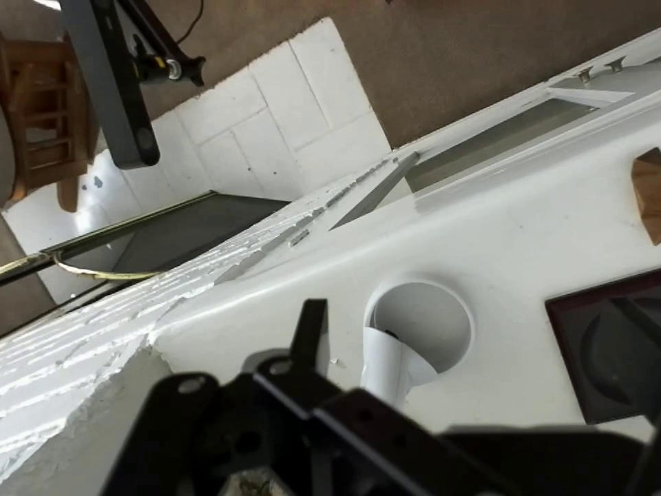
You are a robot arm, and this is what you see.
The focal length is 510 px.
<question>Let me know the depth of the spot at pixel [65, 295].</question>
<answer>227 centimeters</answer>
<question>Let me know the depth of the spot at pixel [58, 163].</question>
<answer>188 centimeters</answer>
<question>Let me know the depth of the spot at pixel [162, 122].</question>
<answer>185 centimeters</answer>
<question>Let me know the depth of the spot at pixel [98, 215].</question>
<answer>208 centimeters</answer>
<question>Let me know the depth of the spot at pixel [341, 67].</question>
<answer>160 centimeters</answer>
<question>Let me know the depth of the spot at pixel [82, 100].</question>
<answer>186 centimeters</answer>
<question>How far apart are the spot at pixel [98, 215] and the spot at pixel [65, 295] in real space, point to point?</question>
<answer>44 centimeters</answer>
<question>So how far away from us is the spot at pixel [90, 393] in this picture?</question>
<answer>46 centimeters</answer>
